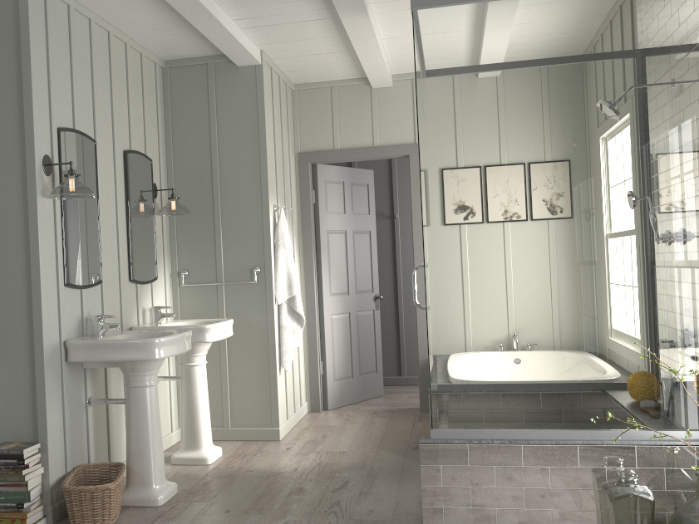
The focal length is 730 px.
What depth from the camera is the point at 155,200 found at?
16.6 feet

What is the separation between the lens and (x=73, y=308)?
12.7 feet

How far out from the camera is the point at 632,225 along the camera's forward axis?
3096 mm

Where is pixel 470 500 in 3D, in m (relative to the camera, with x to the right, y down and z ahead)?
(0.50, 1.01, 3.14)

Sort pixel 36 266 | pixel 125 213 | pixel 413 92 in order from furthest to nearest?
1. pixel 413 92
2. pixel 125 213
3. pixel 36 266

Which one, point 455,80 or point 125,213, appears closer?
point 455,80

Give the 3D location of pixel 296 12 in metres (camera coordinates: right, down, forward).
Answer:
(-0.33, -1.52, 4.49)

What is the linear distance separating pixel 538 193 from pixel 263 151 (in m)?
2.54

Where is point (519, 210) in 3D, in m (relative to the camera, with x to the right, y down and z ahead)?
(0.71, -0.22, 3.16)

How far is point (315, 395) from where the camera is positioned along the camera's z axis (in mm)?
6180

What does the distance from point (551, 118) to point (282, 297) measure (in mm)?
2634

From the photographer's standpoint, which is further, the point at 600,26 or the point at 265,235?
the point at 265,235

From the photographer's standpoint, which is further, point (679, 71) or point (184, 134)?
point (184, 134)

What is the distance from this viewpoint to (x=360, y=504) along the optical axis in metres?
3.76

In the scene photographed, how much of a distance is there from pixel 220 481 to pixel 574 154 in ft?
8.70

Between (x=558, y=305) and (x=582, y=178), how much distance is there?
533 millimetres

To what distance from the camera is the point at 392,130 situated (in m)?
6.11

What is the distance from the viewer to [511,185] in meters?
3.16

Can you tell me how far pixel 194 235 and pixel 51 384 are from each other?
191cm

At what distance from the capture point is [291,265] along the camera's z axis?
5311 mm

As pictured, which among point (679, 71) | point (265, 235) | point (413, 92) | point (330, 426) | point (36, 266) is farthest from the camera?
point (413, 92)

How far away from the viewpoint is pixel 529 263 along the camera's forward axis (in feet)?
10.3

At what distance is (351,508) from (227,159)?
2.67 metres
